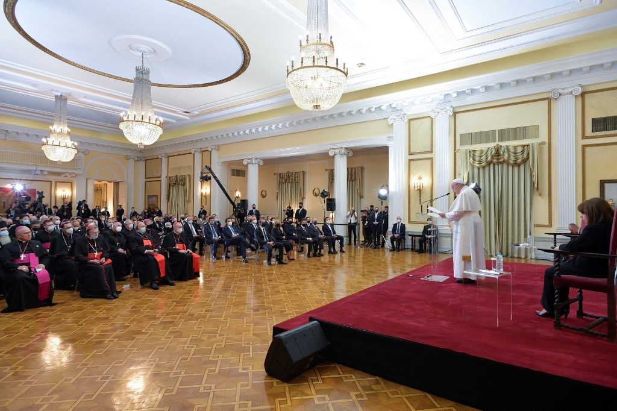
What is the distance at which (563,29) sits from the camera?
25.1ft

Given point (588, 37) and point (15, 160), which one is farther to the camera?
point (15, 160)

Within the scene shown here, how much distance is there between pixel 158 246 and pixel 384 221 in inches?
296

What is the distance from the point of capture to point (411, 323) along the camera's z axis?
3.16m

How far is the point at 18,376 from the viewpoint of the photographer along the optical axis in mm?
2684

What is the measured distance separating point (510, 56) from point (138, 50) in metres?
9.70

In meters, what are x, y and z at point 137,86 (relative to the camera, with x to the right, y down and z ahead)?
(-4.22, -2.93, 8.31)

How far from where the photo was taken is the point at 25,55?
9.16 m

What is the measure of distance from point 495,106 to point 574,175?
8.56 ft

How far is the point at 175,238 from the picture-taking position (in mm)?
6578

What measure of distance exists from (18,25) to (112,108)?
254 inches

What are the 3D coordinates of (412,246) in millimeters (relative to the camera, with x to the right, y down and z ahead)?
(3200, 1252, 10406)

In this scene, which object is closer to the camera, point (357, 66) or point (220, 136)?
point (357, 66)

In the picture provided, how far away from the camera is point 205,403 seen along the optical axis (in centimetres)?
229

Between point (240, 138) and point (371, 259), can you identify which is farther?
point (240, 138)

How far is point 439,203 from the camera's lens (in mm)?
10070

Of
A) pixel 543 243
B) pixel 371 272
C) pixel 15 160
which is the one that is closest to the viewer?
pixel 371 272

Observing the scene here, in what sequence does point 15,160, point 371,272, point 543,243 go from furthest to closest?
1. point 15,160
2. point 543,243
3. point 371,272

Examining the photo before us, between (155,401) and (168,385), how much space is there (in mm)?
211

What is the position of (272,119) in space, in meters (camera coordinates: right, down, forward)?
(-1.44, -3.48, 13.59)

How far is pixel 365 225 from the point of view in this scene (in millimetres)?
12578

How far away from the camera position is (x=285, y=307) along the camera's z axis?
4.50m

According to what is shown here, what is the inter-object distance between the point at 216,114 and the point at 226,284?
10.6 meters
